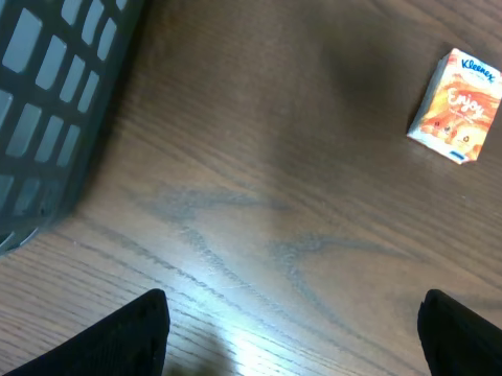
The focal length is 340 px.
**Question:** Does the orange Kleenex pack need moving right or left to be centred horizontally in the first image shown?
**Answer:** Left

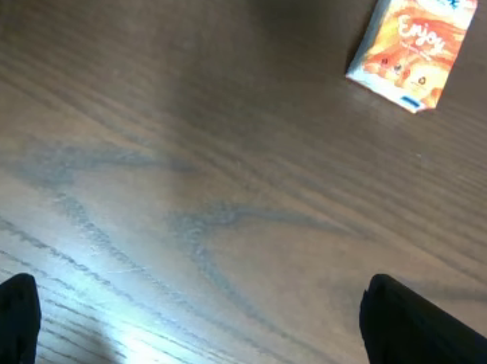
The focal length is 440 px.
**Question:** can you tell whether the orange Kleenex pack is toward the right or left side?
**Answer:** Right

